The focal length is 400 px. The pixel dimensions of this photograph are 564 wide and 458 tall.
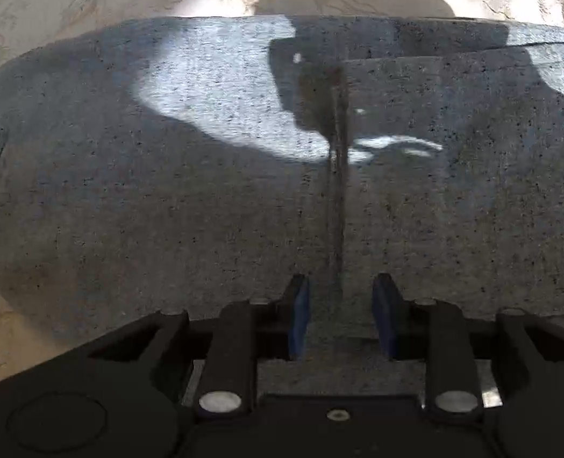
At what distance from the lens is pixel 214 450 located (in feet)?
0.18

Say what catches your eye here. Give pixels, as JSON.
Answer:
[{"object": "pants", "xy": [240, 173]}]

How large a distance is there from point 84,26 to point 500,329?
40.5 centimetres

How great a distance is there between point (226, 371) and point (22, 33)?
476mm

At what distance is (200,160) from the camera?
219 mm

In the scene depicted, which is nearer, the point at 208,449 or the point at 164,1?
the point at 208,449

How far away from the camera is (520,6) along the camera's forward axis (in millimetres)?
226

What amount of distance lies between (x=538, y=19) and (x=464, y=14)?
0.195 feet

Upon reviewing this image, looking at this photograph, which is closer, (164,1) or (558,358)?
(558,358)

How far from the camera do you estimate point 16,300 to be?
244 millimetres

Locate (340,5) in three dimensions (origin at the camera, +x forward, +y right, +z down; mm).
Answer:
(257, 38, -161)

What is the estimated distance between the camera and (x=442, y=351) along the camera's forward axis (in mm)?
76

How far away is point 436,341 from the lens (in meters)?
0.08

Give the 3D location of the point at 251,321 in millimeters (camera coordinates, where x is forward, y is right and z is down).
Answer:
(96, -8, 22)

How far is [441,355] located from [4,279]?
0.975 feet

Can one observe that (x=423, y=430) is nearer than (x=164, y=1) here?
Yes

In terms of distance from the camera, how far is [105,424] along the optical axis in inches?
2.22

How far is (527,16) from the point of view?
0.22 m
